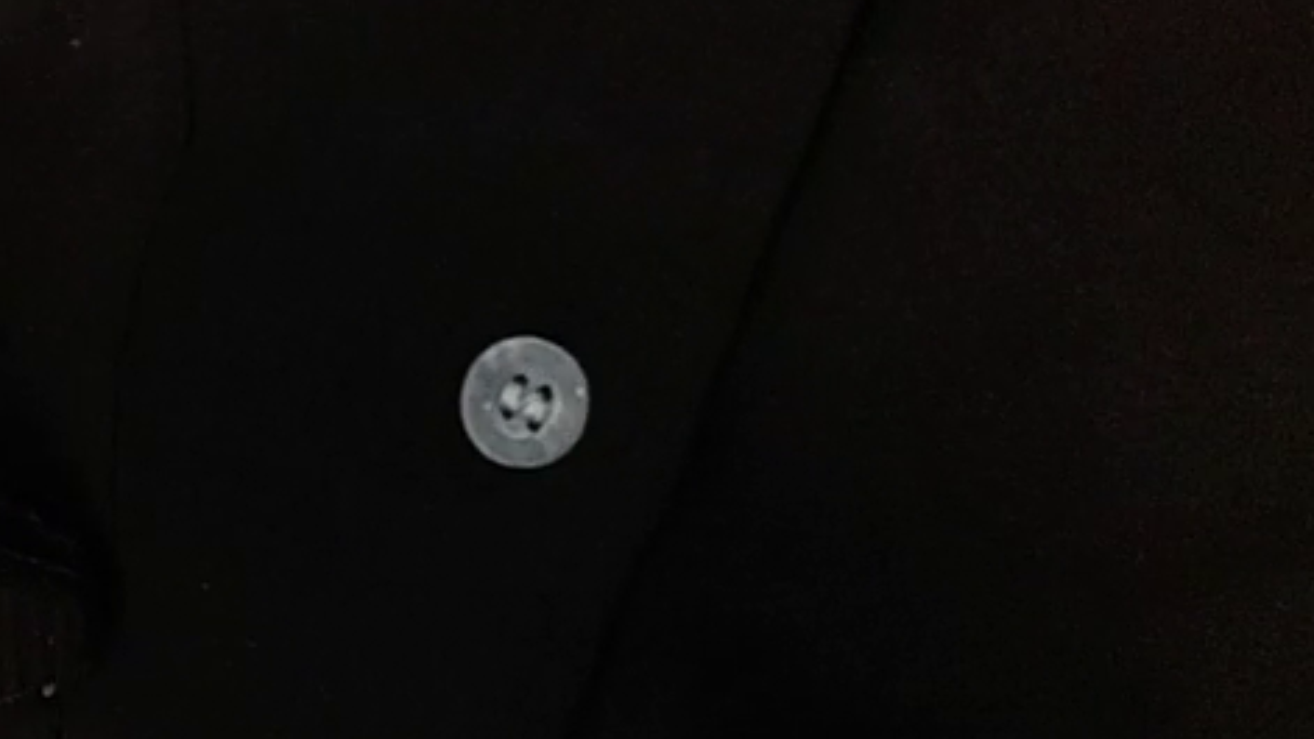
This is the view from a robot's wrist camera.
Teleop here, how wide is the pale cuff button seen at 523,400 so I can set the jaws? -> 1.5cm
